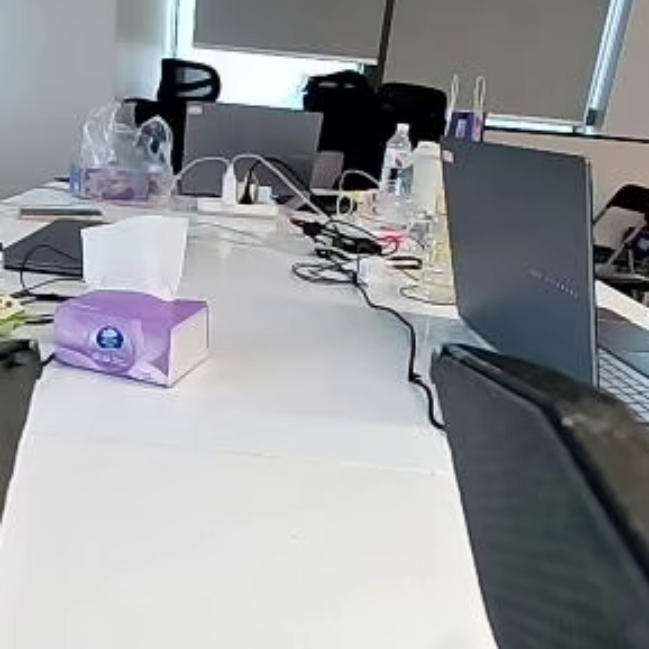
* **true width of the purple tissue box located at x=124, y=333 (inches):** 3.0
